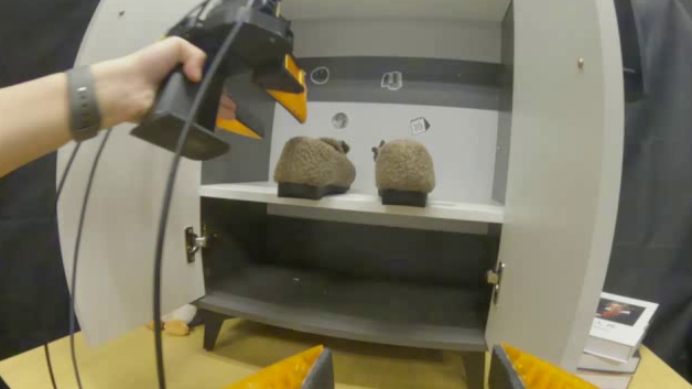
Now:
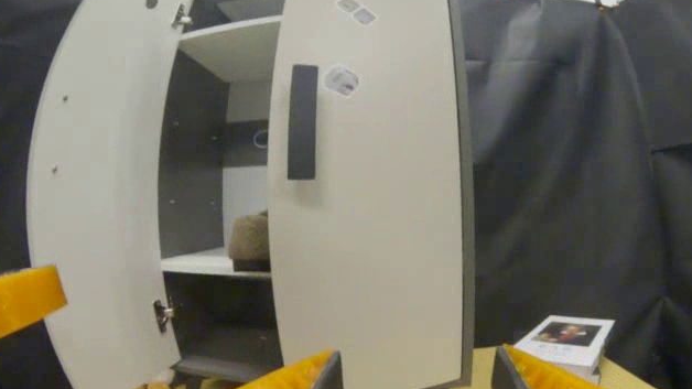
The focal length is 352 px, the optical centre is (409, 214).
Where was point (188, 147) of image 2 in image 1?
[243, 78]
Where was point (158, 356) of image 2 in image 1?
[180, 290]
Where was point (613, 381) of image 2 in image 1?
[646, 367]
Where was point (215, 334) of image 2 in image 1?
[246, 271]
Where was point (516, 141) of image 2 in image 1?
hidden
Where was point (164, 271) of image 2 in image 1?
[202, 196]
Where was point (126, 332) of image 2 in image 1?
[149, 258]
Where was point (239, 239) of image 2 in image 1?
[288, 161]
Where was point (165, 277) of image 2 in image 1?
[203, 202]
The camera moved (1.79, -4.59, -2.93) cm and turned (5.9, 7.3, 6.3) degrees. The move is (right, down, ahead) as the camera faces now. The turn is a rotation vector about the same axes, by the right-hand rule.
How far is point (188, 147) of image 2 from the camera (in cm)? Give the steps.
Match in image 1: (243, 78)
Lens distortion: too large to triangulate
Depth by eye ≈ 57.7 cm
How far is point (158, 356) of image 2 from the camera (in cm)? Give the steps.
Match in image 1: (180, 290)
Lens distortion: too large to triangulate
Depth by eye ≈ 40.9 cm
